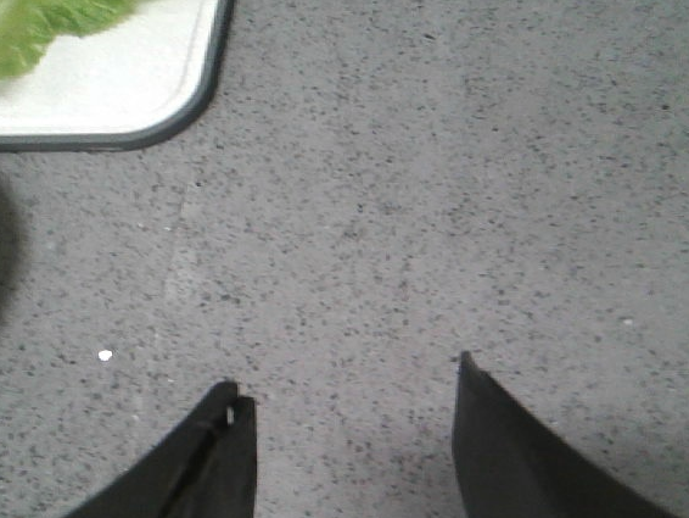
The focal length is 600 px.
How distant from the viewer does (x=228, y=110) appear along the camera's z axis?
32.1 centimetres

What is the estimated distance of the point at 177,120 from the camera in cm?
31.2

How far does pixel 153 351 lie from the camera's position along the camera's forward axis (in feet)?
0.84

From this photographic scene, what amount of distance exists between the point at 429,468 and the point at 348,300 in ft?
0.25

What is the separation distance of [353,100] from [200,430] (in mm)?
252

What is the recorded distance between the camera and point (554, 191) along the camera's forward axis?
277mm

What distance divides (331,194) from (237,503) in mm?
208

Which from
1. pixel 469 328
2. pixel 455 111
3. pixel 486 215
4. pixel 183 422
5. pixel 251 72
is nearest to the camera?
pixel 183 422

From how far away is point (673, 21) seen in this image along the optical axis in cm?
32.2

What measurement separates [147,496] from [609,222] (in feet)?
0.80

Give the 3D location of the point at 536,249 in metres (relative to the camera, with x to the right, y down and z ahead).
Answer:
(0.084, -0.004, 0.264)

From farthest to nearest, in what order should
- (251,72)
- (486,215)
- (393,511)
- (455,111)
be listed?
(251,72) → (455,111) → (486,215) → (393,511)

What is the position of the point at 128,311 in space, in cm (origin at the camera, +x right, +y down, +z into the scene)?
(-9.7, 2.3, 26.8)

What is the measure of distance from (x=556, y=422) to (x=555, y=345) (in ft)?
0.10

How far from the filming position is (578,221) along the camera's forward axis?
269 mm

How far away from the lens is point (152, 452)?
86mm

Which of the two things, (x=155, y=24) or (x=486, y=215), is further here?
(x=155, y=24)

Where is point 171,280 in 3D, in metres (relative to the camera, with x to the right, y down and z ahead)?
(-0.079, 0.010, 0.274)

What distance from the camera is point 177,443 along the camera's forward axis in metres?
0.09

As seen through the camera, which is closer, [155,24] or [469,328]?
[469,328]

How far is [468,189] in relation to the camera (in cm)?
28.3

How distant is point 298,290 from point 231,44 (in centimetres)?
16.5

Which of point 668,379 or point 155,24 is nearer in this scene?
point 668,379
